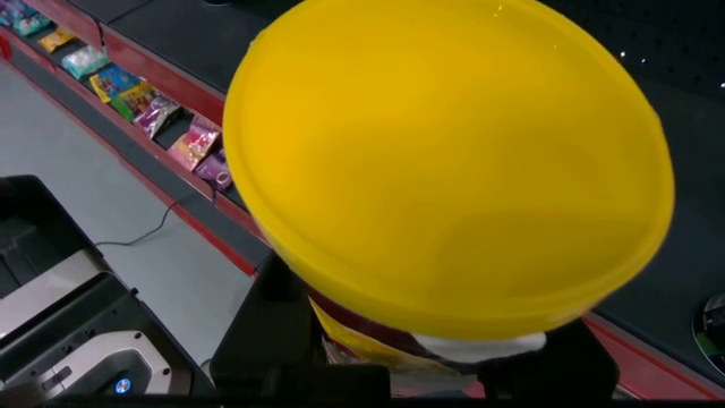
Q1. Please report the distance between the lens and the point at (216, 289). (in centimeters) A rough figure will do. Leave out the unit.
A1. 126

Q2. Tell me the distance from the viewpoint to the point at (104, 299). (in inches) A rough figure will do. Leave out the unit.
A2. 18

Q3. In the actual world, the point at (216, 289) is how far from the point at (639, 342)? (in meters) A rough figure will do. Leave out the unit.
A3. 1.23

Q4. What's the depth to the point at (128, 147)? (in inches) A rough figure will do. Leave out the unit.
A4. 59

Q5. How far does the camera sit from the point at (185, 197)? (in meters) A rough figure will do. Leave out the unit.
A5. 1.37

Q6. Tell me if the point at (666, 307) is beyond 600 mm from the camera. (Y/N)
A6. N

